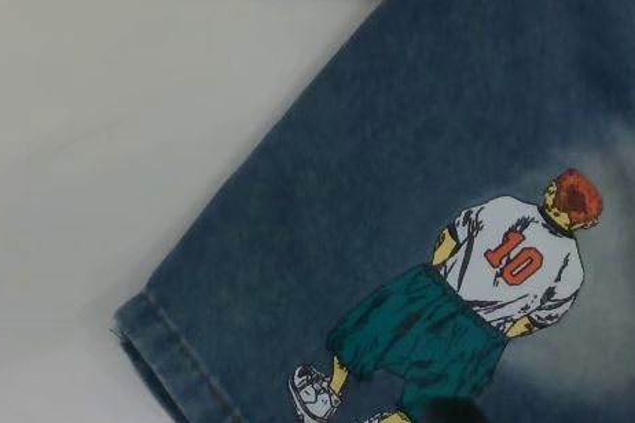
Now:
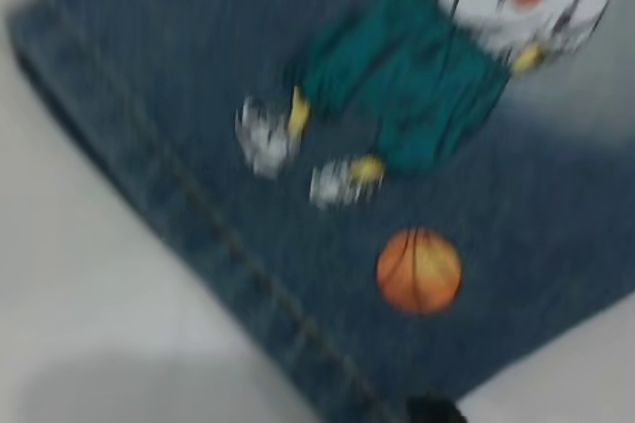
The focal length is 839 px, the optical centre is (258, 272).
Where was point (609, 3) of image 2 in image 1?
[584, 280]
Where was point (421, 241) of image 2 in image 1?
out of view
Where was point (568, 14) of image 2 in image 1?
[551, 290]
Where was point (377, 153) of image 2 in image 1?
[402, 408]
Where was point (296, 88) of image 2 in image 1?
[335, 358]
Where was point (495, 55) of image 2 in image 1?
[493, 325]
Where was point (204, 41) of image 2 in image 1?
[263, 324]
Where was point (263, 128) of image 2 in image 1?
[311, 392]
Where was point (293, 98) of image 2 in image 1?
[334, 365]
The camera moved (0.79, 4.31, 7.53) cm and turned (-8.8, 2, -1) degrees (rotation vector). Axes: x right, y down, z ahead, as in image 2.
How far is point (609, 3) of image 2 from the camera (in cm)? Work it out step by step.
In image 1: (584, 280)
Lens distortion: small
Without the rotation = (584, 280) rotated by (8.8, -2, 1) degrees = (555, 156)
Shift in y = 156 − 3 = 153 px
Pixels from centre = 156 − 272 = -116 px
Depth = (focal length × move down − pixels from centre × move ahead) ÷ shift = (839 × 4.31 − (-116) × 7.53) ÷ 153 = (3616.09 − (-873.48)) ÷ 153 = 4489.57 ÷ 153 = 29.3 cm
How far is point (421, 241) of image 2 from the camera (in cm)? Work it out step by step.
In image 1: out of view, so can't triangulate
Depth ≈ 27.9 cm
